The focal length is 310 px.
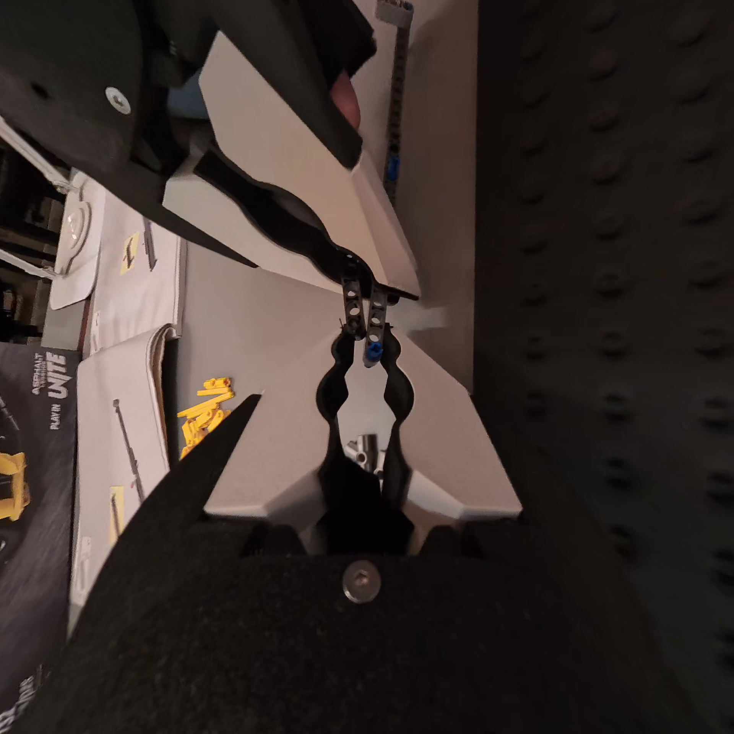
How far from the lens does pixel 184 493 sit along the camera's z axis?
6.7 cm

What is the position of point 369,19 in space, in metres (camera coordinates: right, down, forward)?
(0.002, -0.240, 0.212)

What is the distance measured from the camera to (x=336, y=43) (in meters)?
0.095

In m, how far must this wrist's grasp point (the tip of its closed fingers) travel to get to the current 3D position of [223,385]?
0.142

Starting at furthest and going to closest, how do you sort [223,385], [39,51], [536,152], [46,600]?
[46,600] > [223,385] > [536,152] > [39,51]

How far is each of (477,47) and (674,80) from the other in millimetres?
95

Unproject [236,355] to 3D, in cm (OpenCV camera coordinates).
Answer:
(-10.3, -0.9, 24.3)

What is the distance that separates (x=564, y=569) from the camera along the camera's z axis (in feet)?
0.180

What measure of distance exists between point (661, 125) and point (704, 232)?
0.042 m

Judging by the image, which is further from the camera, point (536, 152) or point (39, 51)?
point (536, 152)

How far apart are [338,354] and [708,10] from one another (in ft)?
0.561

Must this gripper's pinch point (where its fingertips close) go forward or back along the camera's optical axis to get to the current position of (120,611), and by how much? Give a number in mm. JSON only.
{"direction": "back", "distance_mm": 103}

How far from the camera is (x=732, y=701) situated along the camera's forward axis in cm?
8.3

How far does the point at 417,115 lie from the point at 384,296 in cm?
13.1

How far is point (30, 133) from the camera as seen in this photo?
96mm

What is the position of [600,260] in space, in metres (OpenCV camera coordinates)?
(0.085, -0.039, 0.112)

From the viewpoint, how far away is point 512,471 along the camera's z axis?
7.2cm

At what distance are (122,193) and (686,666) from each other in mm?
237

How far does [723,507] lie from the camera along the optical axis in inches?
3.50

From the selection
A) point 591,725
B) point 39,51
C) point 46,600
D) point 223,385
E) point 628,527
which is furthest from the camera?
point 46,600

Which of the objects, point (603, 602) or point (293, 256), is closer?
point (603, 602)

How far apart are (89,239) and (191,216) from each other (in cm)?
46.6

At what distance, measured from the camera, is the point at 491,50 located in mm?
147

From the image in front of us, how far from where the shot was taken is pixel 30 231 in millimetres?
1481

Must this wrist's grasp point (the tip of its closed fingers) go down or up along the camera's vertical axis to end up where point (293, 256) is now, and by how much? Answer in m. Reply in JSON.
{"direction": "up", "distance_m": 0.030}

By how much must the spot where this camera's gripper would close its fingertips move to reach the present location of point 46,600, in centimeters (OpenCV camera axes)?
(-33.3, 25.6, 16.7)

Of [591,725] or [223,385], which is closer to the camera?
[591,725]
